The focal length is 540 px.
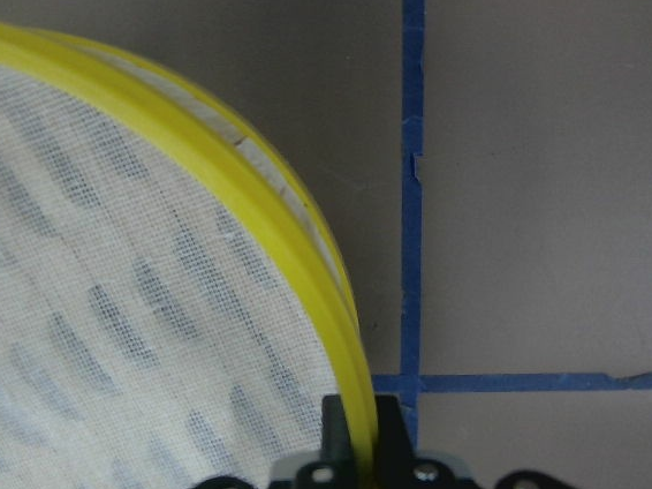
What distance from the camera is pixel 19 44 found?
4.18 inches

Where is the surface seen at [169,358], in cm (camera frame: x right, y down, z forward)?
(-4.7, 3.4, 16.3)

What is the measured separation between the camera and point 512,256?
0.270 metres

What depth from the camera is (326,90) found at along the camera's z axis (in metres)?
0.253

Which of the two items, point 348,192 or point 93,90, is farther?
point 348,192

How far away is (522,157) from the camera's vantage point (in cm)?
25.9

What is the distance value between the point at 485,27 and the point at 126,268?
7.58 inches

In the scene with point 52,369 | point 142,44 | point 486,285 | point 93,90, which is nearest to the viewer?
point 93,90

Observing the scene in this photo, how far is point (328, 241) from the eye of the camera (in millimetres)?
151

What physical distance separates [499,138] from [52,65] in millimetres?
205

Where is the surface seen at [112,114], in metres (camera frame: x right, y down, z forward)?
(-0.043, -0.026, 0.107)

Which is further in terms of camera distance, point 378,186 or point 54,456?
point 378,186

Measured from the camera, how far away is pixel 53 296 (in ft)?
0.520

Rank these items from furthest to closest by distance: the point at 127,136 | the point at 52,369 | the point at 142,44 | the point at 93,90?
the point at 142,44, the point at 52,369, the point at 127,136, the point at 93,90

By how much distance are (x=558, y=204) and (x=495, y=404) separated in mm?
109

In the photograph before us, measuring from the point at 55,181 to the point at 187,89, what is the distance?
4.5cm

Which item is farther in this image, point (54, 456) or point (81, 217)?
point (54, 456)

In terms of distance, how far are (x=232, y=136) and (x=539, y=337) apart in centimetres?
21.5

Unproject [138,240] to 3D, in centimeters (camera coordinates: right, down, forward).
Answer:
(-5.3, -0.1, 15.2)

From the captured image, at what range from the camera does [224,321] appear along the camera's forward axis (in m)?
0.158

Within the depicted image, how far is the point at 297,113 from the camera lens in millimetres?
255

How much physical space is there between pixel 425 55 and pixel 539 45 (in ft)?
0.173

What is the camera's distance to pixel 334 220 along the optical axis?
0.266 m
